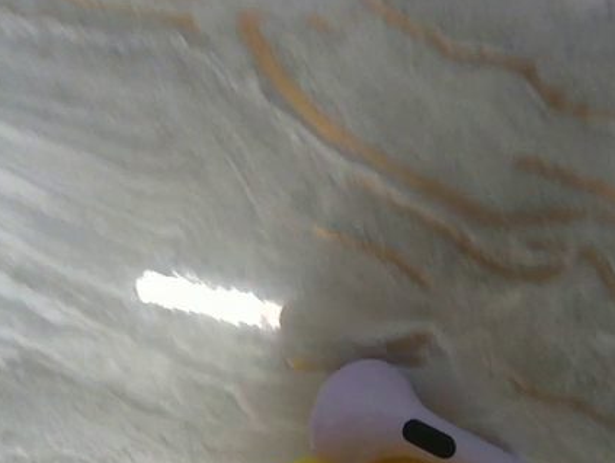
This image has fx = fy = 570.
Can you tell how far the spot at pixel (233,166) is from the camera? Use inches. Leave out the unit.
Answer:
3.2
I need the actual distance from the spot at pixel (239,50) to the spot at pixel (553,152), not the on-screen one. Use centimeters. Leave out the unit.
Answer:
4.2
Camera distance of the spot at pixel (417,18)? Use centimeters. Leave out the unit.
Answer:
6.9
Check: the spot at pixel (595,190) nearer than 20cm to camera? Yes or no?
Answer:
Yes.
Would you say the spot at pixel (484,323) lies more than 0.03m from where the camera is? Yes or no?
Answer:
Yes.
